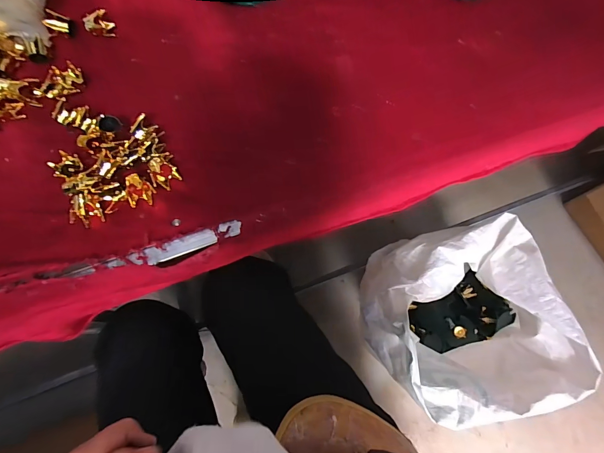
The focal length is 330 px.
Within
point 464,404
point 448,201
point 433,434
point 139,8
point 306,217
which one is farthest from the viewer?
point 448,201

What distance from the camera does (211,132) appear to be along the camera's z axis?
1.228 feet

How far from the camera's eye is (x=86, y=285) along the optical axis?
31.9 cm

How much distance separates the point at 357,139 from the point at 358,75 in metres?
0.085

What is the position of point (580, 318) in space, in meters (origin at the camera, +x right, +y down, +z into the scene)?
(0.920, 0.302, 1.073)

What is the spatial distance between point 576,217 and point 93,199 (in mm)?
1358

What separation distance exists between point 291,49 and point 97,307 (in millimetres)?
383

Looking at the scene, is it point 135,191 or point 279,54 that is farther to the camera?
point 279,54

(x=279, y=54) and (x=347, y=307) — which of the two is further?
(x=347, y=307)

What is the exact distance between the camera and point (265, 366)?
0.432 meters

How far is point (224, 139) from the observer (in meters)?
0.370

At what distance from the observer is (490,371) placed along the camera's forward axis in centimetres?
65.0

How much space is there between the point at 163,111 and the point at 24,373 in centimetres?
102.4

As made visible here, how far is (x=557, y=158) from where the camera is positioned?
3.761 feet

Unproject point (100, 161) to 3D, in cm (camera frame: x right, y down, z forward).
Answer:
(-20.6, -6.6, 34.6)

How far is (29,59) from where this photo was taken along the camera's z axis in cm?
41.7

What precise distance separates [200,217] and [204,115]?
0.119 m

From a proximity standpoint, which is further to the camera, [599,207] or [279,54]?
[599,207]

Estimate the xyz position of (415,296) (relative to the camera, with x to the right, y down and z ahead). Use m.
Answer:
(0.220, 0.137, 0.641)

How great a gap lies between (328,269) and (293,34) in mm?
731

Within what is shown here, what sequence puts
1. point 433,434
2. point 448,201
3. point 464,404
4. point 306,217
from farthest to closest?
point 448,201 > point 433,434 > point 464,404 > point 306,217

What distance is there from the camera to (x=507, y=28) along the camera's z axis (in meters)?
0.434

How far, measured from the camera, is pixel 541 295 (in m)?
0.592
